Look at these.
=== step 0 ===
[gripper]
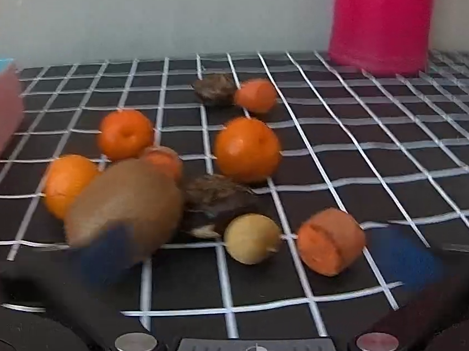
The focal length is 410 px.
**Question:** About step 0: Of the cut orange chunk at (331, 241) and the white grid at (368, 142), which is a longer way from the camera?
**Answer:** the white grid

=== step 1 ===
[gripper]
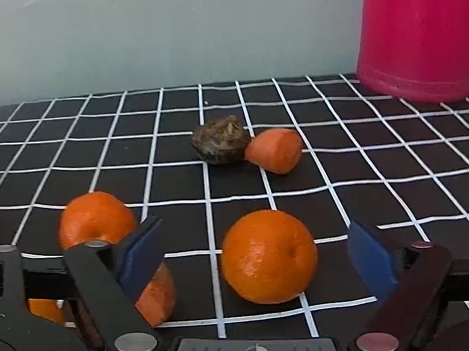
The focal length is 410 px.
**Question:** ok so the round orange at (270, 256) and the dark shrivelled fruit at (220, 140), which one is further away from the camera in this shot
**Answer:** the dark shrivelled fruit

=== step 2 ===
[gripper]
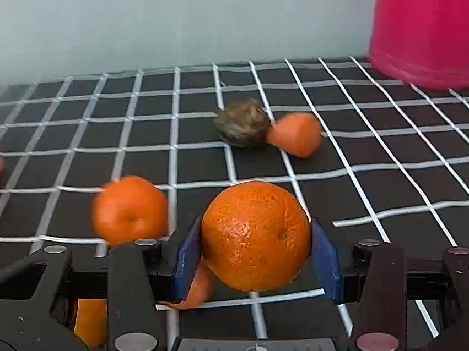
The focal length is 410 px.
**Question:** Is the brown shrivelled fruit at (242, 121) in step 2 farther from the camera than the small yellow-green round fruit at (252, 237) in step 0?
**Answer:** yes

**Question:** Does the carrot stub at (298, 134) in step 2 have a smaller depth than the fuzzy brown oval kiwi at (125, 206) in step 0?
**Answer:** no

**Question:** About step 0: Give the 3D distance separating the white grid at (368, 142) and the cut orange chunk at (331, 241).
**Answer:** 0.161m

